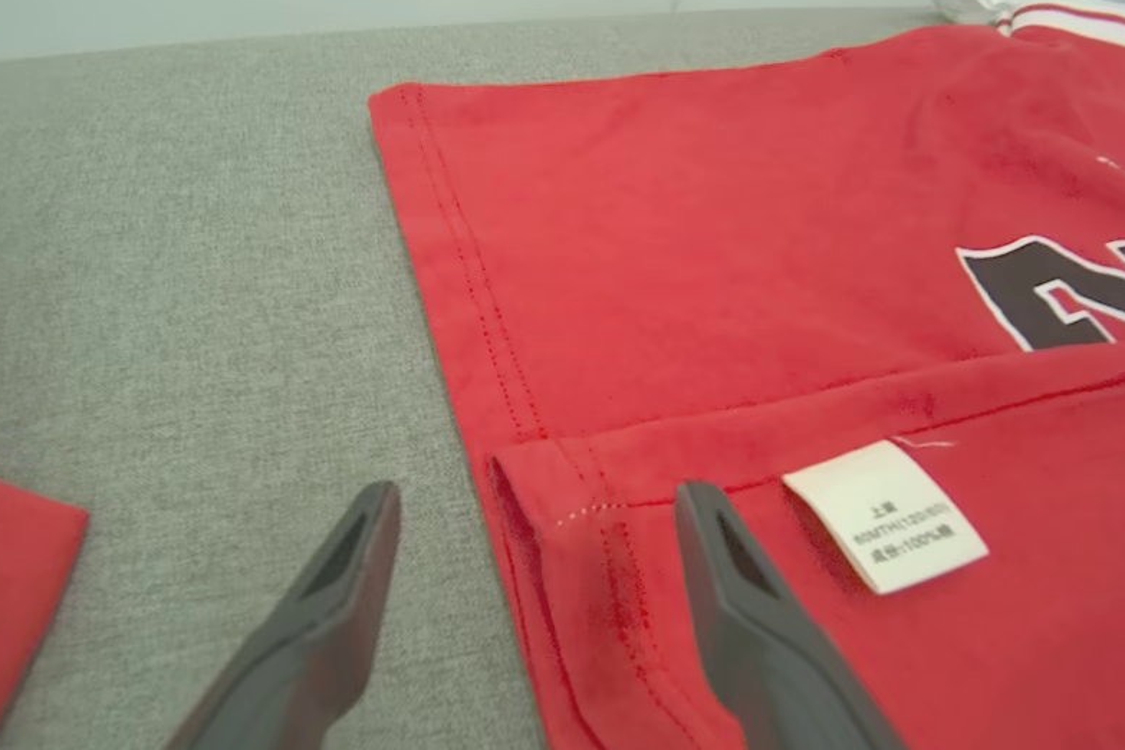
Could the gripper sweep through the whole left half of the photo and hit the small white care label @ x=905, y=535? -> no
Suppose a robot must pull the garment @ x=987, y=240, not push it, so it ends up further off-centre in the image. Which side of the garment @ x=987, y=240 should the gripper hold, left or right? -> right
